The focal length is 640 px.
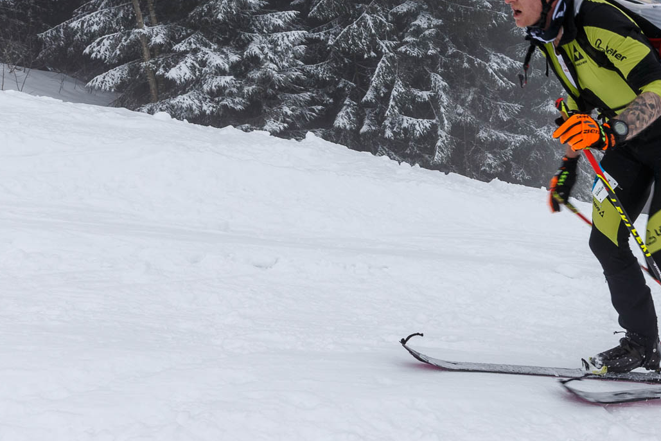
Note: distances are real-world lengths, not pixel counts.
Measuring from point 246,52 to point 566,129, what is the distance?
12495 mm

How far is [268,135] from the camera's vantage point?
1009 centimetres

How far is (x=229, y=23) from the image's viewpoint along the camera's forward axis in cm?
1485

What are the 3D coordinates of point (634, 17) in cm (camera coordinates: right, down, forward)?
(157, -105, 317)

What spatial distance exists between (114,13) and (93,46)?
1.02 meters

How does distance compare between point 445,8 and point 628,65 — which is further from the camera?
point 445,8

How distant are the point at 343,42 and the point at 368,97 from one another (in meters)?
1.48

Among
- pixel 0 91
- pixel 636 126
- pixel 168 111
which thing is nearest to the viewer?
pixel 636 126

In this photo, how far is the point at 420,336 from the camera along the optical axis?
14.1 feet

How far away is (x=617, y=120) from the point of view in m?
2.96

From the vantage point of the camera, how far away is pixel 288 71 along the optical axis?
15.3 m

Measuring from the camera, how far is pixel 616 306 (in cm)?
380

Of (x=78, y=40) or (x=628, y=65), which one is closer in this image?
(x=628, y=65)

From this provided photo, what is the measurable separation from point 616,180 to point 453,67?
46.6ft

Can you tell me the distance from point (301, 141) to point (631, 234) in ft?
23.5

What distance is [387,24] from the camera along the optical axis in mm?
15560

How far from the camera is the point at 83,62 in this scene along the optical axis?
1918 cm

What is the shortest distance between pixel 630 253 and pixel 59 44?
17037mm

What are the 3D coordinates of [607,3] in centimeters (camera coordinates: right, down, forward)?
(139, -109, 309)

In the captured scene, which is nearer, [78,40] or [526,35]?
[526,35]

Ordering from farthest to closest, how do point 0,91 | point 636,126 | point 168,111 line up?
1. point 168,111
2. point 0,91
3. point 636,126

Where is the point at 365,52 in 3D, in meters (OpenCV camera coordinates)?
(0.87, -4.17, 15.61)

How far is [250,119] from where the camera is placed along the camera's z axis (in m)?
15.7
